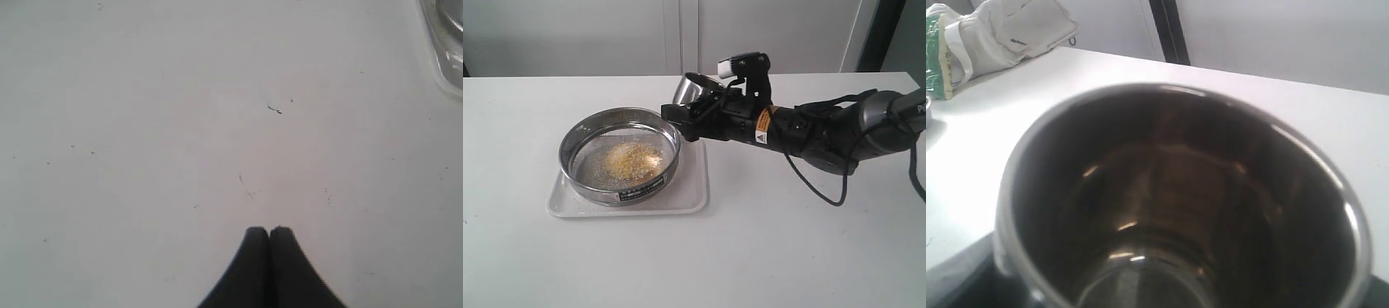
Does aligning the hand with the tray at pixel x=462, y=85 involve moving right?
Yes.
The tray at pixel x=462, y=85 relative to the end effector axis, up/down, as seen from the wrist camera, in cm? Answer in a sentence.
Offset is 0.8 cm up.
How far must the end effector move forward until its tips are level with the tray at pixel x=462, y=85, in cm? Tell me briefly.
20.8 cm.
